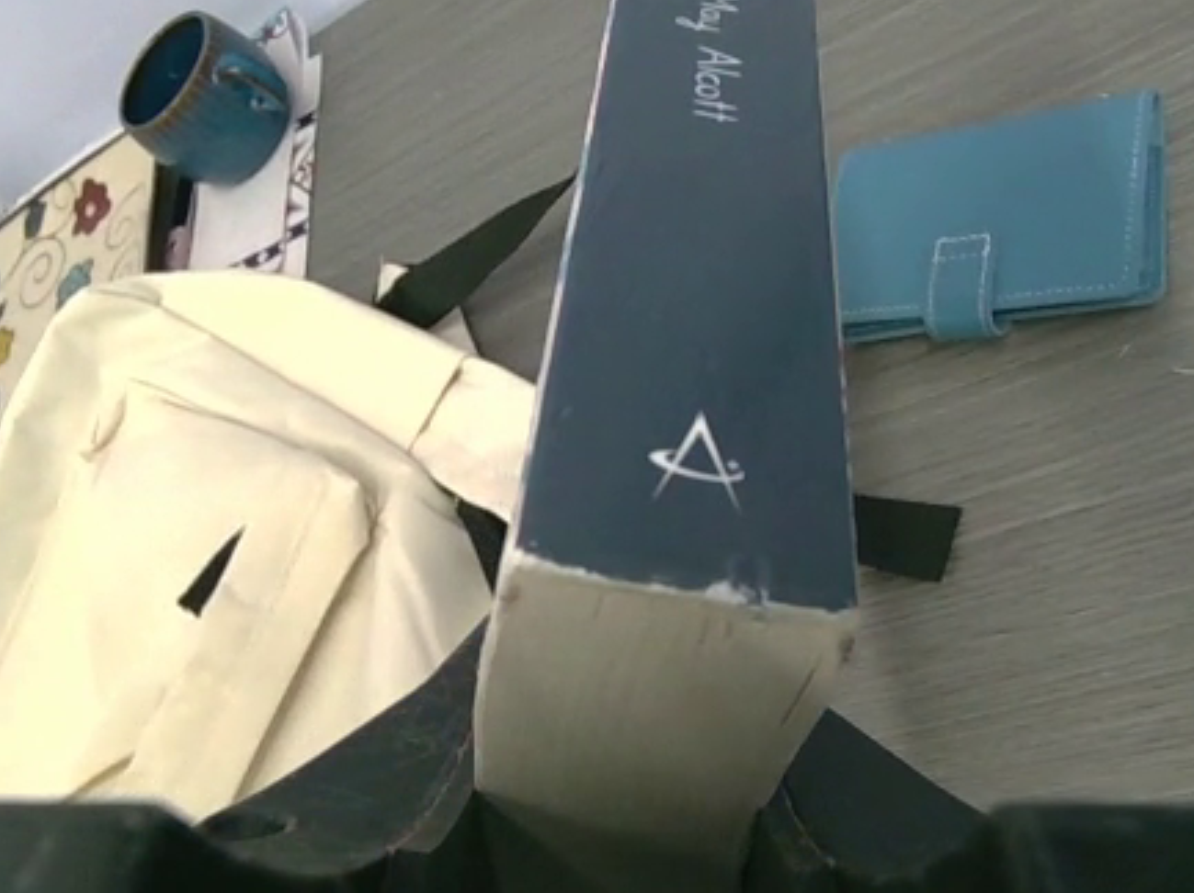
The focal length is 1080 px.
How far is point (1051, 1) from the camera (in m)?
0.38
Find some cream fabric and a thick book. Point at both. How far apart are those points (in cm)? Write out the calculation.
Cream fabric: pixel (194, 412), depth ≈ 45.6 cm
Thick book: pixel (674, 610), depth ≈ 7.3 cm
Offset in the image plane ≈ 19.8 cm
Depth offset = 45.6 − 7.3 = 38.3 cm
Distance = √(offset in the image plane² + depth offset²) = √(19.8² + 38.3²) = 43.1 cm
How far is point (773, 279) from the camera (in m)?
0.09
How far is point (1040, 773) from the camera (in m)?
0.30
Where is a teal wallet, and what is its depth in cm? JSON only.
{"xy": [974, 230], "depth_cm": 34.0}
